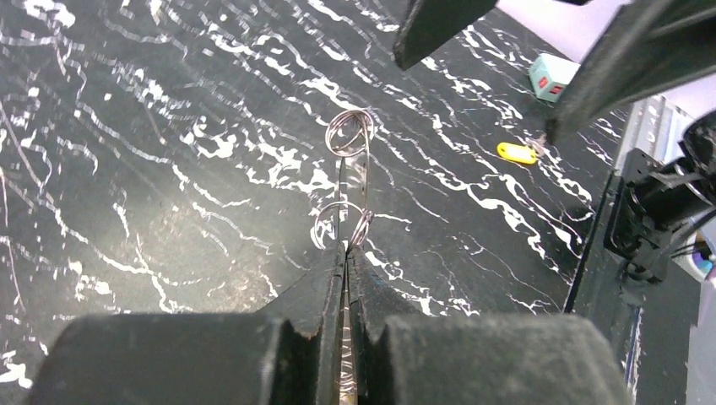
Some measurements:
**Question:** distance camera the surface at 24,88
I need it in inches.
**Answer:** Estimated at 10.9 in.

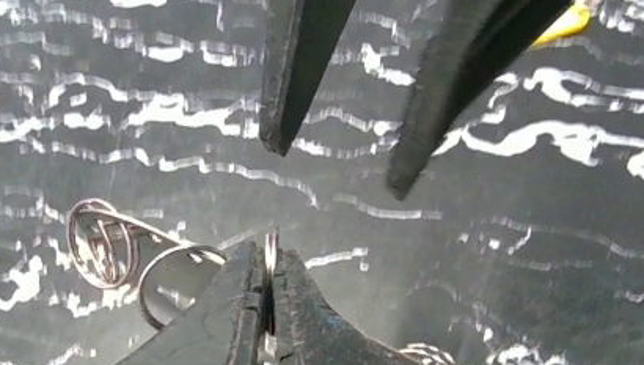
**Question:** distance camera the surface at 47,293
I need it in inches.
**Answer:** Estimated at 12.9 in.

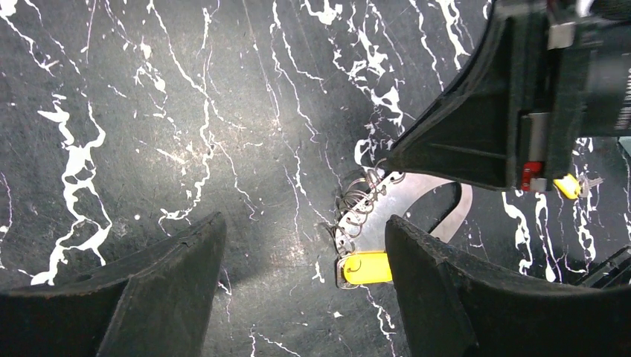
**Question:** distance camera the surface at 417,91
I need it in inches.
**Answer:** Estimated at 10.9 in.

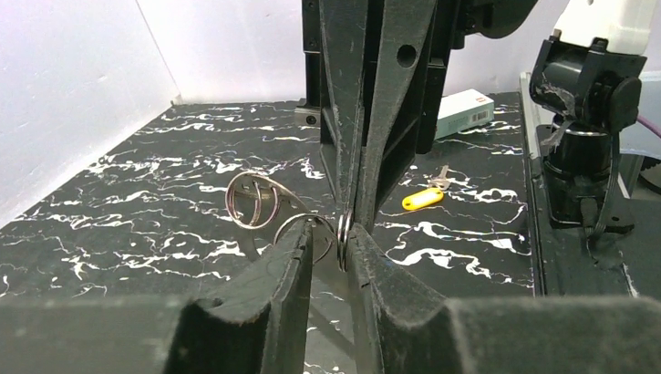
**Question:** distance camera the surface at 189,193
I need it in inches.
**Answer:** Estimated at 22.0 in.

